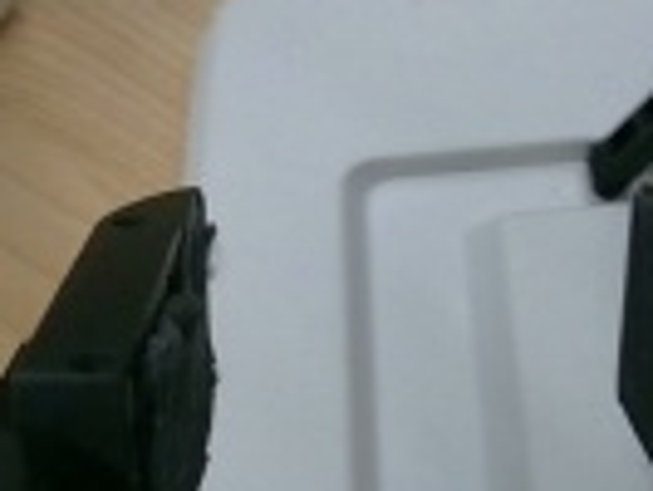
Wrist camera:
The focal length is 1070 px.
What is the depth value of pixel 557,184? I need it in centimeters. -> About 23 centimeters
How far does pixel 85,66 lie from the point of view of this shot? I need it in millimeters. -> About 286 millimeters
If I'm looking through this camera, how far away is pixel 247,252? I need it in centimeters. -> About 22 centimeters
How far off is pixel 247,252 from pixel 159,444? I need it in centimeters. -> About 14 centimeters
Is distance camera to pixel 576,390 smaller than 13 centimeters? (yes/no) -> No
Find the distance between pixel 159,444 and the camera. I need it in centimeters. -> About 8 centimeters
